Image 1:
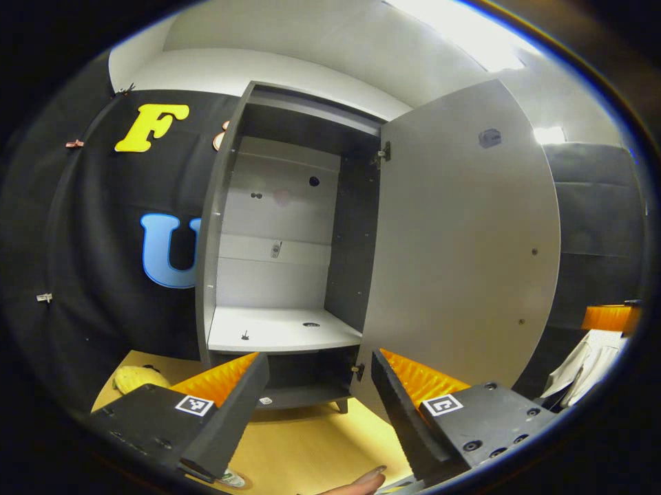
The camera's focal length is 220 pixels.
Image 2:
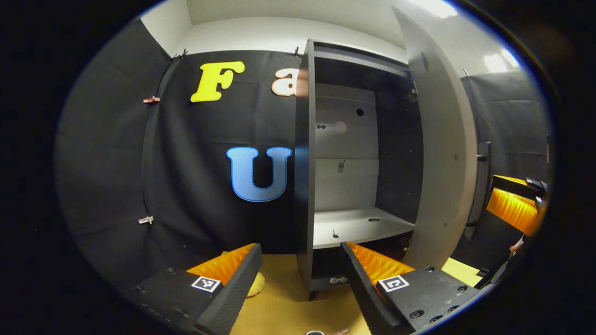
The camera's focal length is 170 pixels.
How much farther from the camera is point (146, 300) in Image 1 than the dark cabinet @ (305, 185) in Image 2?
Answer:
206 millimetres.
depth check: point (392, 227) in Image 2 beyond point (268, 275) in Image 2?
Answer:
No.
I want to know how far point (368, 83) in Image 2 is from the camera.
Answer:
558 millimetres.
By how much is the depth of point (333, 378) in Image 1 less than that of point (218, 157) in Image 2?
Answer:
203 millimetres.
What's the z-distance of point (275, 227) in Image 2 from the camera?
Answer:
825 millimetres.
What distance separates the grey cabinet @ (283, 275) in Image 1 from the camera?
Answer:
678 millimetres.
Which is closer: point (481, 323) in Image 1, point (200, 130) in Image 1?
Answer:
Point (481, 323) in Image 1.
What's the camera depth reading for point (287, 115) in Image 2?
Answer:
840 millimetres.
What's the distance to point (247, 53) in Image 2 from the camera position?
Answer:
776 millimetres.
